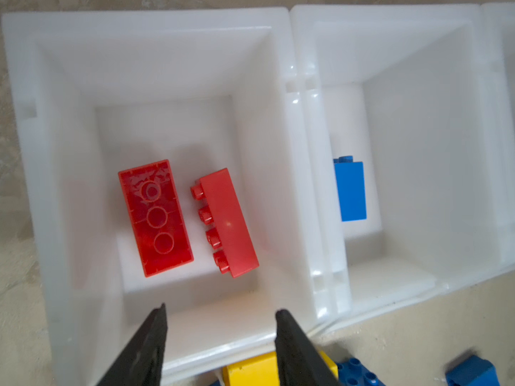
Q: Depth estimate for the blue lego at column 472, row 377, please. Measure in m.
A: 0.215 m
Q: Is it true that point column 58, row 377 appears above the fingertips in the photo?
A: no
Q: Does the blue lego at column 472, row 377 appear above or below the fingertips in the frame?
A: below
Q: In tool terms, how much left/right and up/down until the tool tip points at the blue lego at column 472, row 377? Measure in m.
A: right 0.226 m; down 0.151 m
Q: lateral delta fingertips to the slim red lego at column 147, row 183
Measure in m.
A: left 0.046 m
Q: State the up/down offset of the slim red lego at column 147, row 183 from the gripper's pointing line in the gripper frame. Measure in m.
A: up 0.023 m
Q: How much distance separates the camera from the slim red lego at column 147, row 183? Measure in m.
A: 0.150 m
